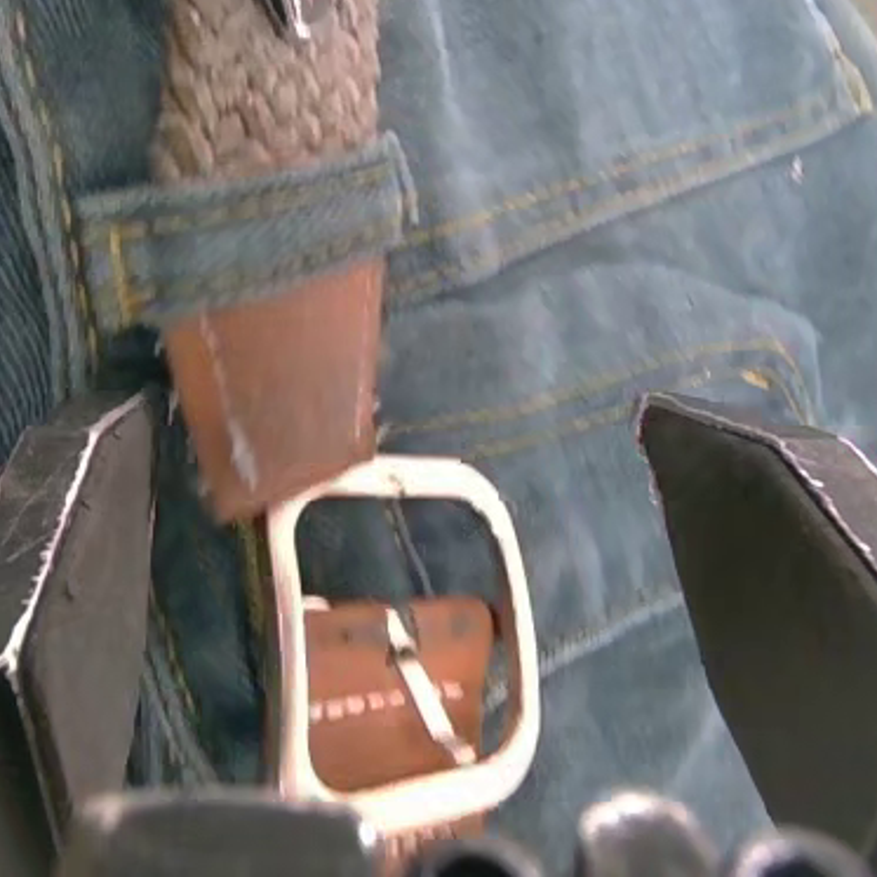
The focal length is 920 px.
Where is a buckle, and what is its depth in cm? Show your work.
Position in the image: (476, 784)
Opposite edges: (397, 456), (410, 830)
Apparent size = √((410 − 397)² + (830 − 456)²) = 374 px
True size ≈ 4.5 cm
Distance = focal length × true size ÷ apparent size = 920 × 4.5 ÷ 374 = 11.1 cm
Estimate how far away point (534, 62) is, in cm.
17.1
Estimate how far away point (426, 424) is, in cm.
13.6
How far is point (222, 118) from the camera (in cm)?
10.1
